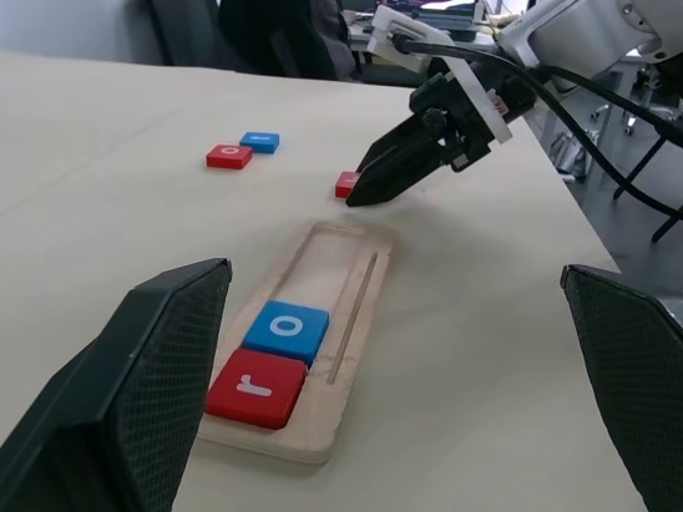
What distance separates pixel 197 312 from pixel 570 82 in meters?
0.277

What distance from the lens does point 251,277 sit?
0.277 m

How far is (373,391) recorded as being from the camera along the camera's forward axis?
209 mm

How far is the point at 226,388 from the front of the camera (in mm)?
190

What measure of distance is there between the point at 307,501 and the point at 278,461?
1.9 cm

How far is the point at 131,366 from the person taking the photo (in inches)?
2.48

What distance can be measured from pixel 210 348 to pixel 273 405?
10.0cm

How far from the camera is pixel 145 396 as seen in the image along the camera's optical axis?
65 millimetres

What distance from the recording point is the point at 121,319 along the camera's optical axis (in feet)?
0.232

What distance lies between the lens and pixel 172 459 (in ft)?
0.243

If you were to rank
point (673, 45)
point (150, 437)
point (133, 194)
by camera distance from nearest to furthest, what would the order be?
point (150, 437), point (673, 45), point (133, 194)

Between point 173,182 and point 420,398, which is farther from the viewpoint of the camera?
point 173,182

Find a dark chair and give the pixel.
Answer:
[195, 24]

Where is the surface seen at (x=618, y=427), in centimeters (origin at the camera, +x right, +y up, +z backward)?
(4.6, -2.9, -8.0)

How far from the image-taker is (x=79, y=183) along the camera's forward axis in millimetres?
379

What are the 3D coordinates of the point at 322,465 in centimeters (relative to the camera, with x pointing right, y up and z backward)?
(-0.7, -7.5, -17.6)

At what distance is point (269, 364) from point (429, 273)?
0.124 metres

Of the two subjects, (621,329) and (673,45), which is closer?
(621,329)
